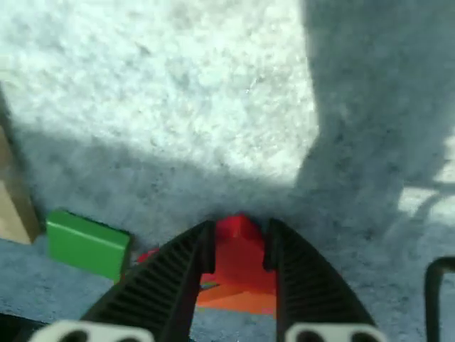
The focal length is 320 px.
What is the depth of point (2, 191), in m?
0.125
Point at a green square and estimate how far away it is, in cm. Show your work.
Position in the image: (82, 244)
Endpoints: (47, 230), (125, 258)
Size in pixels = sqrt((125 - 47)^2 + (258 - 230)^2) = 83 px
Actual size ≈ 3.6 cm
Depth = focal length * actual size / size in pixels = 320 * 3.6 / 83 = 13.9 cm
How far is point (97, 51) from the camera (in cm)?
8.7
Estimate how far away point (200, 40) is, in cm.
8.0
